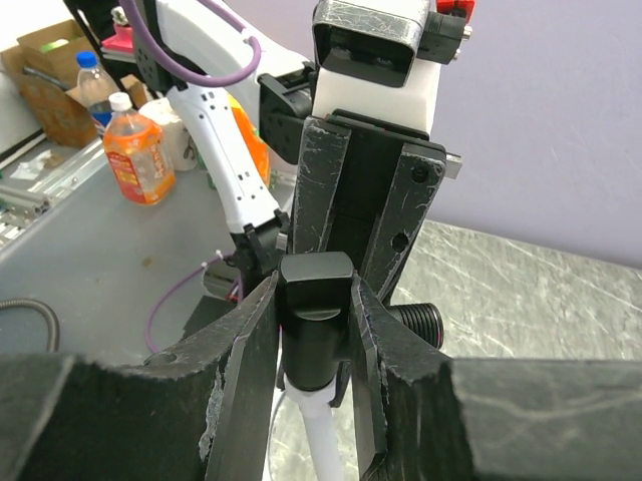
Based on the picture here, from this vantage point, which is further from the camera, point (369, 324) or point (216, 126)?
point (216, 126)

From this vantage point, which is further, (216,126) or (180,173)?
(180,173)

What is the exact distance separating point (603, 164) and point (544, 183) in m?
0.090

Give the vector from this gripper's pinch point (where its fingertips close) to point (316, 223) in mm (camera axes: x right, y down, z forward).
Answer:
(0, -25, 40)

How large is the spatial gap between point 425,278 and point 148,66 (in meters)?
0.510

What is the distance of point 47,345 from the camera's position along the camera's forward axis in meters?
0.546

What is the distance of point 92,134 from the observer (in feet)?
7.196

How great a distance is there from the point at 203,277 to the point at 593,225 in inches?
27.55

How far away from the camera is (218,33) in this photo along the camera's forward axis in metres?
0.362

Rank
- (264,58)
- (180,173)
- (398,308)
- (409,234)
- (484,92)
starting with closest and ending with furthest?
(398,308), (409,234), (264,58), (484,92), (180,173)

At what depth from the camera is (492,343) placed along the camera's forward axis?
59.1 cm

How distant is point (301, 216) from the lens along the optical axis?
19.0 cm

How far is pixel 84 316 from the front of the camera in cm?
58.7

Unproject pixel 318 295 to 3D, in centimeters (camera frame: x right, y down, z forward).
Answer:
(-0.3, 1.9, 13.0)

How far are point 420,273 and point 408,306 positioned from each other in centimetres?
53.6

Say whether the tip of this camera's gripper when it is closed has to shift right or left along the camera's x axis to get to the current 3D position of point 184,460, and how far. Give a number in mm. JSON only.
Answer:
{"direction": "left", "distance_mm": 17}

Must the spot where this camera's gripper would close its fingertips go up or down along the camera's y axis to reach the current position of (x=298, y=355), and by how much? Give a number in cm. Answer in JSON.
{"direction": "down", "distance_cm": 2.4}

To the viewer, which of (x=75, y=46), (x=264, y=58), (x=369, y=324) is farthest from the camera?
(x=75, y=46)

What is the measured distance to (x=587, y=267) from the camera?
70.9 centimetres

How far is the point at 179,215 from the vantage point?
29.48 inches

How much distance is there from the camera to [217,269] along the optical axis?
65.4cm

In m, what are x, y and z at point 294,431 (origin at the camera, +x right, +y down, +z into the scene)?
(-0.042, 0.241, 0.490)

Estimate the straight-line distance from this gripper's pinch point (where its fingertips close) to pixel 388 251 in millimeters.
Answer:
52

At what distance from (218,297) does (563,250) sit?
2.152 feet

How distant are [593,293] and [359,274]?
25.59 inches

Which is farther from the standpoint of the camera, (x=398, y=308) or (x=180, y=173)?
(x=180, y=173)

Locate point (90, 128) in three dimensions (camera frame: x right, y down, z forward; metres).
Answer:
(-1.319, -0.610, 2.171)
